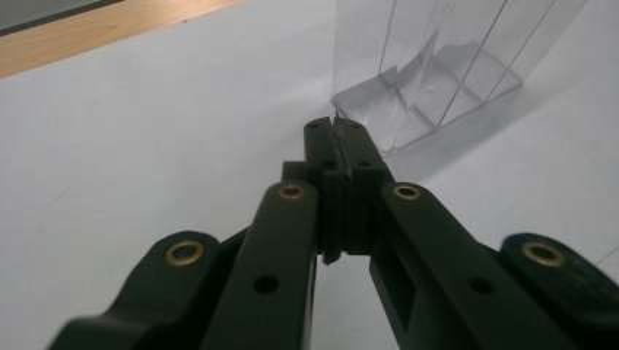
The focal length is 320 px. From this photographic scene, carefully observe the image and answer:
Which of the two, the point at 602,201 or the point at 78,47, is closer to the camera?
the point at 602,201

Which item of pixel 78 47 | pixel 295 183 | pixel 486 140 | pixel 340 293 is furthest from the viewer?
pixel 78 47

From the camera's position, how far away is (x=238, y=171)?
0.602ft

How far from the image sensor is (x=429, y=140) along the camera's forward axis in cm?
19.4

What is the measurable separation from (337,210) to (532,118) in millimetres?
182

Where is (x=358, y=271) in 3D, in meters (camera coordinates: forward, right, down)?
(0.153, 0.024, 0.047)

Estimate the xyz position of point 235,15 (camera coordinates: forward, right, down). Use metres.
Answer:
(0.266, -0.062, -0.135)

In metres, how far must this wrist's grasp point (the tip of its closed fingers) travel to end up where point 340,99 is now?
0.12

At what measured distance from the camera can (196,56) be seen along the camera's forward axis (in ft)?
0.78

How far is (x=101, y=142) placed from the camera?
0.640ft

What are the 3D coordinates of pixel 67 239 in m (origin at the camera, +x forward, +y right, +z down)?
(0.162, -0.124, 0.033)

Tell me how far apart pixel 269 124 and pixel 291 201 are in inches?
5.22

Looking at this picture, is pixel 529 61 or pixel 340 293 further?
pixel 529 61

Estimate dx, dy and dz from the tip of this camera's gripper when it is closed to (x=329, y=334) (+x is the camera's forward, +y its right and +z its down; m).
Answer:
(0.031, 0.004, 0.075)

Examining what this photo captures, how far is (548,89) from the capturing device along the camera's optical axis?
0.21m

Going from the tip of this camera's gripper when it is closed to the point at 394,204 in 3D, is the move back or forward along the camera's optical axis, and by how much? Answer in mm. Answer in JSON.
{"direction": "back", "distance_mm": 32}

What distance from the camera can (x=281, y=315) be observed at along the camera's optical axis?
0.05 m

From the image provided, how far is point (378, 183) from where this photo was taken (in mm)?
88

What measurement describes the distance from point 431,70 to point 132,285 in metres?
0.15

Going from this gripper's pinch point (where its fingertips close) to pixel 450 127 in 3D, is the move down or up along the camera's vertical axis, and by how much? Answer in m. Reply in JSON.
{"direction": "up", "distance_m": 0.025}

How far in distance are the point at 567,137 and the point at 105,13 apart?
1.292 ft

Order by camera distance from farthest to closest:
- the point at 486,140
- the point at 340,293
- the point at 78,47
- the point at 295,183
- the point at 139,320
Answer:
the point at 78,47 > the point at 486,140 > the point at 340,293 > the point at 295,183 > the point at 139,320

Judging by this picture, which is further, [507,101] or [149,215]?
[507,101]

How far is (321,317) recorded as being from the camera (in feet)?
0.47

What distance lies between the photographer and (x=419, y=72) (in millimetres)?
152

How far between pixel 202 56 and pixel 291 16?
8.2cm

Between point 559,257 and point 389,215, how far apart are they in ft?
0.11
